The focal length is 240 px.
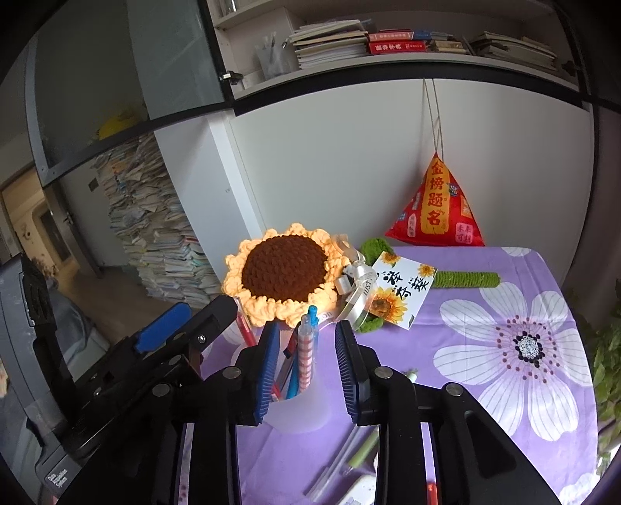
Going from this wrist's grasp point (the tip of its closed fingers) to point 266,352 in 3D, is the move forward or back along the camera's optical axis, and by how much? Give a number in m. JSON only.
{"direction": "back", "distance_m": 0.036}

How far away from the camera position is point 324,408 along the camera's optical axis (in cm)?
19.4

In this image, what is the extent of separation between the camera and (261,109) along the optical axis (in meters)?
0.505

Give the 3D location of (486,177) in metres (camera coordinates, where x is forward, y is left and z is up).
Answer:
(0.434, -0.434, 0.214)

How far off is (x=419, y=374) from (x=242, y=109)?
2.277 ft

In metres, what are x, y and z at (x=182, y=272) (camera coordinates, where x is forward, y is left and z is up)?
(1.102, 0.644, -0.037)

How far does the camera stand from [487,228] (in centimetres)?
50.8

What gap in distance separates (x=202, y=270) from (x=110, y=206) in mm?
756

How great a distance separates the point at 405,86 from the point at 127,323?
1882 mm

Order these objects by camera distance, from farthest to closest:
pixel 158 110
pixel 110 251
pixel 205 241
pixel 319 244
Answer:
pixel 110 251
pixel 205 241
pixel 158 110
pixel 319 244

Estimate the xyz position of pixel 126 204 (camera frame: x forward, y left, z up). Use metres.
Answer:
(0.953, 0.950, 0.317)

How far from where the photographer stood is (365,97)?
1.393ft

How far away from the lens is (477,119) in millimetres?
362

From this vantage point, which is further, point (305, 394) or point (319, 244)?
point (319, 244)

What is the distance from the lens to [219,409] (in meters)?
0.059

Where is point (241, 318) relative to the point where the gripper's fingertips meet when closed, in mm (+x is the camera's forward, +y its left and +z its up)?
(60, 56, -7)

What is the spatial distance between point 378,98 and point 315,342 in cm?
51.5

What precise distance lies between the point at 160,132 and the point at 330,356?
747 mm

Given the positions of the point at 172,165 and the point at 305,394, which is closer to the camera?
the point at 305,394

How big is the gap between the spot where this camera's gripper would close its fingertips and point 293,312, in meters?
0.171

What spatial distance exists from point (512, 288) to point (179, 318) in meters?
0.420

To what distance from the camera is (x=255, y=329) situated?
339 millimetres

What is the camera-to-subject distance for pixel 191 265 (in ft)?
3.392

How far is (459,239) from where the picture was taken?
0.387 metres

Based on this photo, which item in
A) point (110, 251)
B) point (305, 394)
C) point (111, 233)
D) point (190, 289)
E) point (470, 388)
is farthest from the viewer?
point (110, 251)

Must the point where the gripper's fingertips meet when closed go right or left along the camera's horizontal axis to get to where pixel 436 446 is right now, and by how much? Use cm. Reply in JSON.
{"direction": "right", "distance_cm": 4.0}
